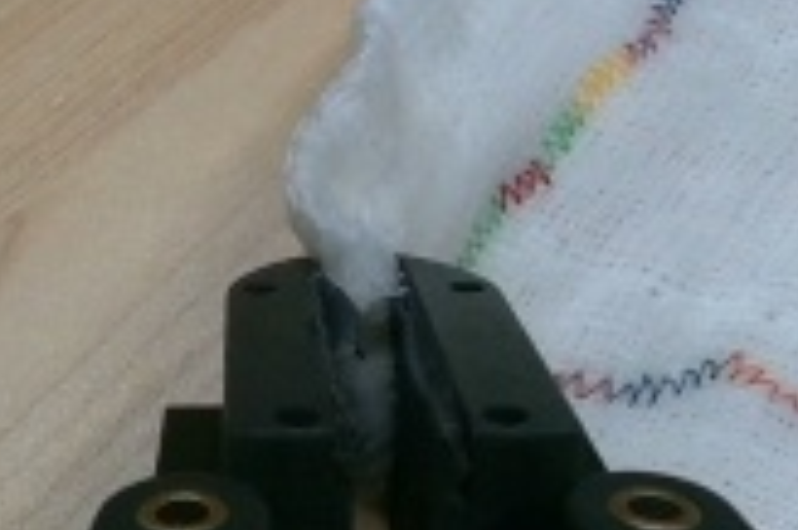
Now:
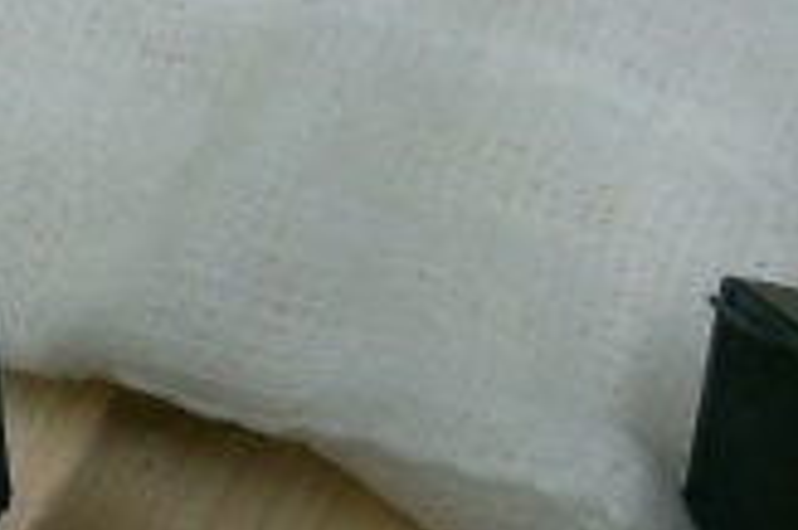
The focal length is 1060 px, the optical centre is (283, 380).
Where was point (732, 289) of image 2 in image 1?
on the gripper
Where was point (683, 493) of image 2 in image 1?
on the gripper
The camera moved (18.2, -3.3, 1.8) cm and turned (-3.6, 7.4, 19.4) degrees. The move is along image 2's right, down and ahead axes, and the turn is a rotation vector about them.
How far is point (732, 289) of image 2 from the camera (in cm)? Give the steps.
Match in image 1: it moves with the camera, so can't triangulate
Estimated depth ≈ 9.1 cm
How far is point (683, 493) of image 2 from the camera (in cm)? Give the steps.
Match in image 1: it moves with the camera, so can't triangulate
Estimated depth ≈ 9.5 cm
